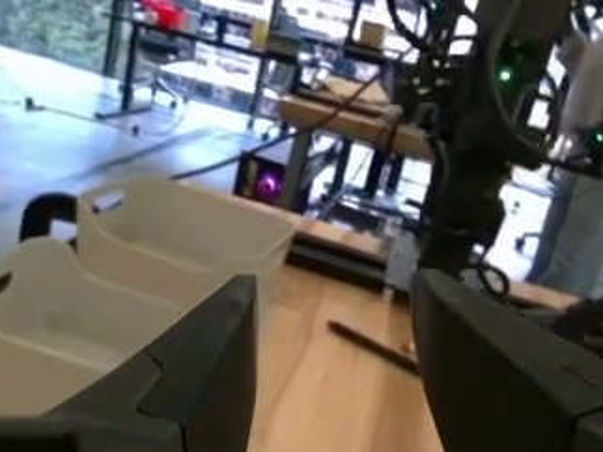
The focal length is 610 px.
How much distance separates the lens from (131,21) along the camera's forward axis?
406.2 cm

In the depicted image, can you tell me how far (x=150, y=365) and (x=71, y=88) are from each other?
193.53 inches

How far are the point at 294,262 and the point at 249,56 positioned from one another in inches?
136.31

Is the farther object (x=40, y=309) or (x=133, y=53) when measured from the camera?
(x=133, y=53)

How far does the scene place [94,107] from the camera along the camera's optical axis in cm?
433.3

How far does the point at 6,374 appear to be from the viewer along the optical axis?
1.156ft

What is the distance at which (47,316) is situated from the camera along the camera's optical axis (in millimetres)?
488

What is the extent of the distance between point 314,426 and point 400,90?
27.1 cm

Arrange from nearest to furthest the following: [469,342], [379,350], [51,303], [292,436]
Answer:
[469,342], [292,436], [51,303], [379,350]

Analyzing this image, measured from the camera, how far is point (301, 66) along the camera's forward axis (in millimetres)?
3690

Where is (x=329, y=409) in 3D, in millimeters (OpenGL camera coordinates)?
(21, -145, -490)

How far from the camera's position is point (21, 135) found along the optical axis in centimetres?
350.2

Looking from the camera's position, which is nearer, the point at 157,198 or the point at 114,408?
the point at 114,408

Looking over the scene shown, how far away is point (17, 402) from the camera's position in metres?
0.36

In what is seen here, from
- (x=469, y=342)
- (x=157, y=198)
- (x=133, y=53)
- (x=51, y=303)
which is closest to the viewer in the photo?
(x=469, y=342)

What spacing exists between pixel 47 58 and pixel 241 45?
1653 millimetres

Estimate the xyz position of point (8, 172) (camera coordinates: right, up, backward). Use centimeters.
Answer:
(-146.1, 26.5, -293.3)

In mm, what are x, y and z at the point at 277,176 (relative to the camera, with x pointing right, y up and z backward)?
(-103, 206, -2488)

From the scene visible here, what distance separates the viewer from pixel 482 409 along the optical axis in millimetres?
80

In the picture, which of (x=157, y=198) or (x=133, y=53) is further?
(x=133, y=53)

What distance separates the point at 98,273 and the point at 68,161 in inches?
117.23

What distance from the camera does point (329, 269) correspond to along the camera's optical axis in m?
0.73

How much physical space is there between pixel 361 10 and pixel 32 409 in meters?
3.53
